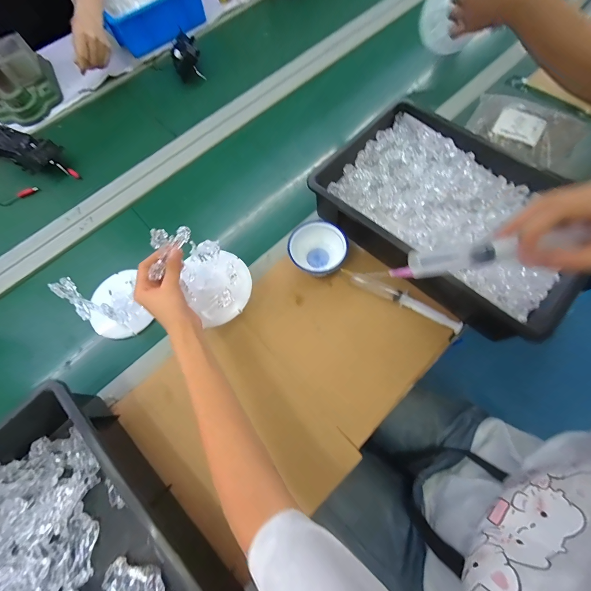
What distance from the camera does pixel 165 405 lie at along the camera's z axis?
44.9 centimetres

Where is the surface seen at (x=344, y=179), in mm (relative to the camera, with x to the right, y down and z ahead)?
(91, -215, 522)

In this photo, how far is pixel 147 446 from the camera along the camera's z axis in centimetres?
41.6

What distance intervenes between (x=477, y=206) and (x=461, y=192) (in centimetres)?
3.9

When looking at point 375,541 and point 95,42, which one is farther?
point 95,42

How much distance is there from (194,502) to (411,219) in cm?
57.3

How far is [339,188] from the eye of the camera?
52.2 cm

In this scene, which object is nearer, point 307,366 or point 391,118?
point 307,366

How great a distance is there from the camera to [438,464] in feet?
1.537

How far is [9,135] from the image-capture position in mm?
643

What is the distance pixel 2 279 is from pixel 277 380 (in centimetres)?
61.3

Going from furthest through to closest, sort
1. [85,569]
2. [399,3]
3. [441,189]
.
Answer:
[399,3] → [441,189] → [85,569]

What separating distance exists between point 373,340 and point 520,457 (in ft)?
0.892

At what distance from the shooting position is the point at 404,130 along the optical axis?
540 millimetres

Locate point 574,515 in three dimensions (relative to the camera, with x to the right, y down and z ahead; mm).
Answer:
(232, 182, 234)

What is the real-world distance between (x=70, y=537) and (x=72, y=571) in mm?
38

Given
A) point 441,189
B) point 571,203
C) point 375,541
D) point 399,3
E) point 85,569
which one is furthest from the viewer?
point 399,3

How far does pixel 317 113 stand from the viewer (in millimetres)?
1108

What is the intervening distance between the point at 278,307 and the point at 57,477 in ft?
1.267

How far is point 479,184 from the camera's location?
49.9 cm

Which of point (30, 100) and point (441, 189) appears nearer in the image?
point (441, 189)

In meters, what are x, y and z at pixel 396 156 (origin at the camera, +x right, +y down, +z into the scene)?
(0.193, -0.265, 0.536)

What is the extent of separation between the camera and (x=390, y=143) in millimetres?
535
